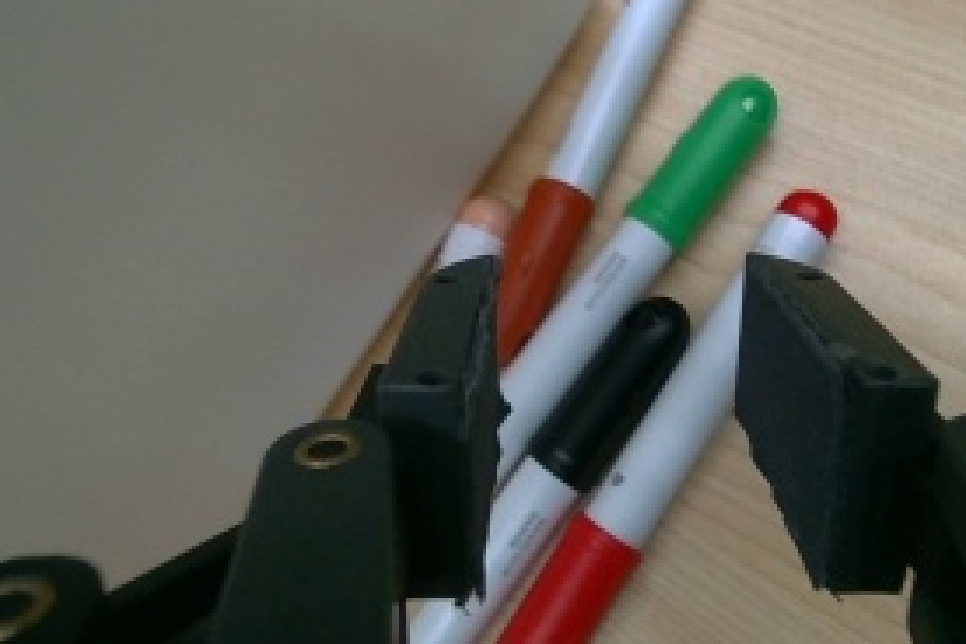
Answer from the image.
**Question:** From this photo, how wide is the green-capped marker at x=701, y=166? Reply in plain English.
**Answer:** Measured across, the green-capped marker at x=701, y=166 comes to 0.017 metres.

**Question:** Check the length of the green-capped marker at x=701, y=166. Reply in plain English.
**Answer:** End to end, the green-capped marker at x=701, y=166 spans about 0.044 metres.

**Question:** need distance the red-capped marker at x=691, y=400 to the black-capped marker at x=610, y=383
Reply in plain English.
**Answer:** As the crow flies, the red-capped marker at x=691, y=400 to the black-capped marker at x=610, y=383 is 0.018 metres.

